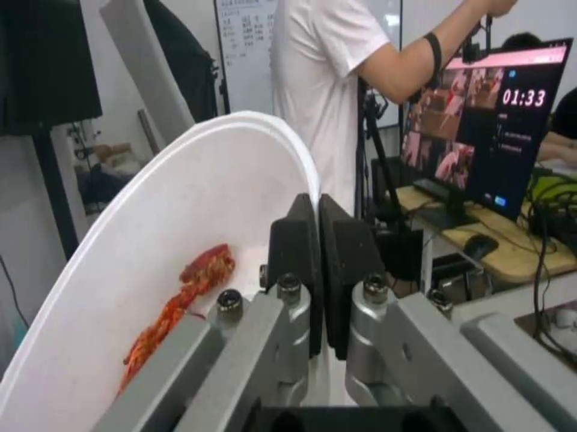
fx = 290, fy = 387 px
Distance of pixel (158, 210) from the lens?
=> 23.3 centimeters.
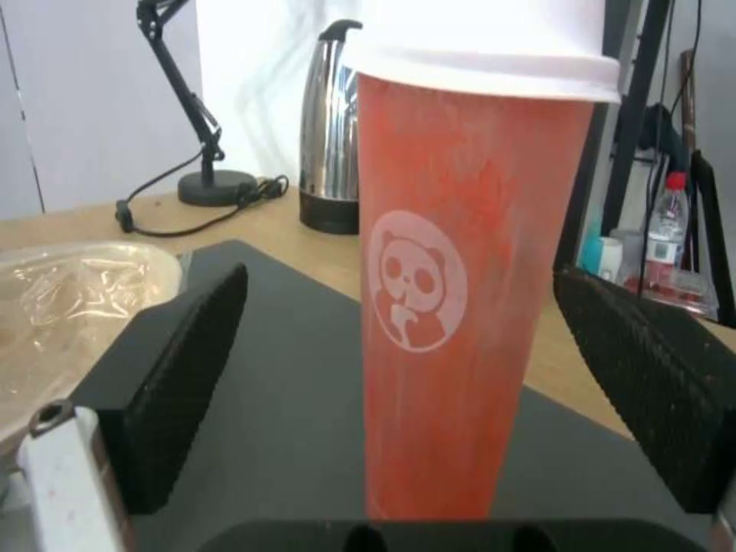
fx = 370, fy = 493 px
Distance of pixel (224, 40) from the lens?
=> 93.2 centimeters.
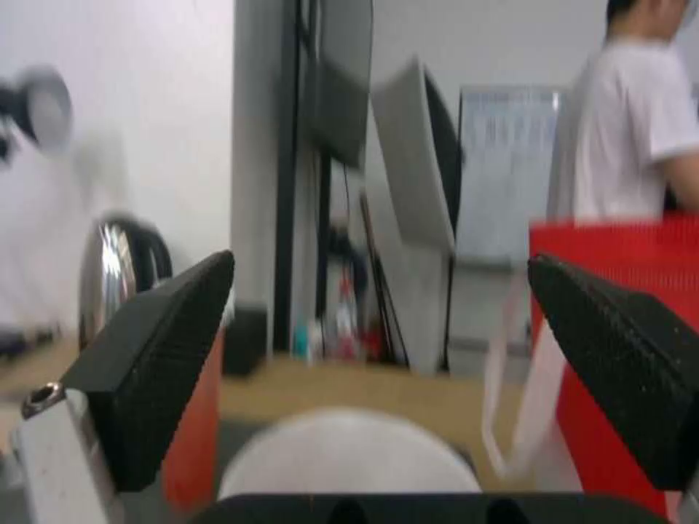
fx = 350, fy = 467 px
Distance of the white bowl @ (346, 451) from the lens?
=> 42.3 centimeters.
